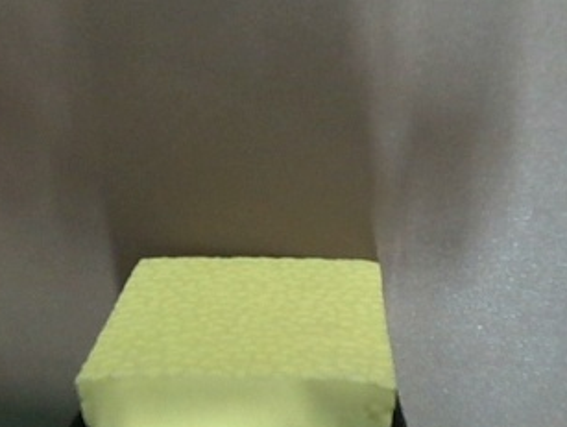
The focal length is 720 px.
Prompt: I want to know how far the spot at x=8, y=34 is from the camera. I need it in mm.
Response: 172

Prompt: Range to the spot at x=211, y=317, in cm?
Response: 14.8

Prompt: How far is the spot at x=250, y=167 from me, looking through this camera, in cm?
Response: 17.4

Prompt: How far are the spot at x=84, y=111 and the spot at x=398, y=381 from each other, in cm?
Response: 10.5

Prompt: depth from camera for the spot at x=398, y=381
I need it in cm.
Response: 18.8

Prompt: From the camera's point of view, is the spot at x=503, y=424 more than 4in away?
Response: Yes.

